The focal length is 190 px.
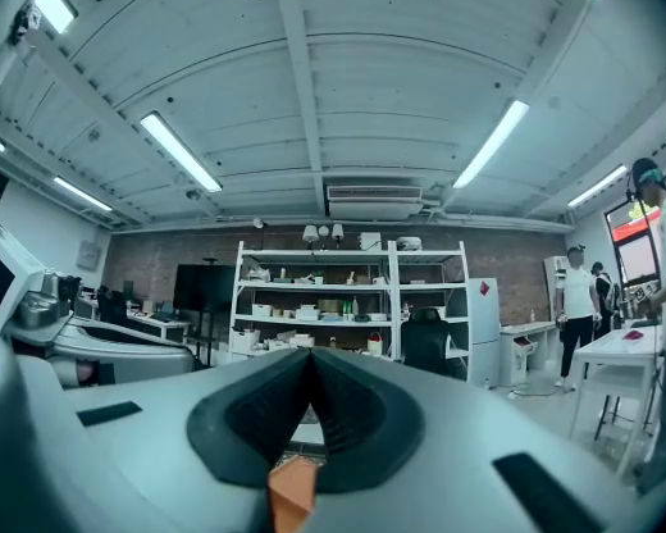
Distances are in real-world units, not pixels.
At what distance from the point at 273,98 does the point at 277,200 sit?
1.719m

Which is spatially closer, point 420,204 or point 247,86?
point 247,86

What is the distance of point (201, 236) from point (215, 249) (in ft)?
1.502

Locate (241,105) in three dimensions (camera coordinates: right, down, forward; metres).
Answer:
(-0.788, -1.431, 1.266)

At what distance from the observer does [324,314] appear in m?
2.296

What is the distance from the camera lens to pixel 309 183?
8.157ft

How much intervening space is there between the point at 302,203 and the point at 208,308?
2143 millimetres

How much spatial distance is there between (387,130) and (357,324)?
6.816 feet

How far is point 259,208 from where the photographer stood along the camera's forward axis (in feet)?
10.075

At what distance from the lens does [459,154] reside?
185.2 centimetres

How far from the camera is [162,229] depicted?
299.4 cm

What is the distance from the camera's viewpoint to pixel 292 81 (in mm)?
1122

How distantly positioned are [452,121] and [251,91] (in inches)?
73.46

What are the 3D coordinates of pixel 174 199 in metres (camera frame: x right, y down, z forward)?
(-2.722, -1.142, 2.571)

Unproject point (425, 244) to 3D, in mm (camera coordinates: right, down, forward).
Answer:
(1470, -338, 2918)

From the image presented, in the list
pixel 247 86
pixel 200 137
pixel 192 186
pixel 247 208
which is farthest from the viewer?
pixel 247 208

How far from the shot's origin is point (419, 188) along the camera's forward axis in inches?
90.02

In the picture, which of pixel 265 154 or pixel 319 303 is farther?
pixel 319 303

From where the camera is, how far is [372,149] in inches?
74.75

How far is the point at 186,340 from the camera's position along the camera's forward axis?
2.484 m

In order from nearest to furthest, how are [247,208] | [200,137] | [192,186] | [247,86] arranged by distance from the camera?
1. [247,86]
2. [200,137]
3. [192,186]
4. [247,208]

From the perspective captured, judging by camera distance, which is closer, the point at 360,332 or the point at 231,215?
the point at 360,332

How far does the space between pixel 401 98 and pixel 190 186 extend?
9.069 feet
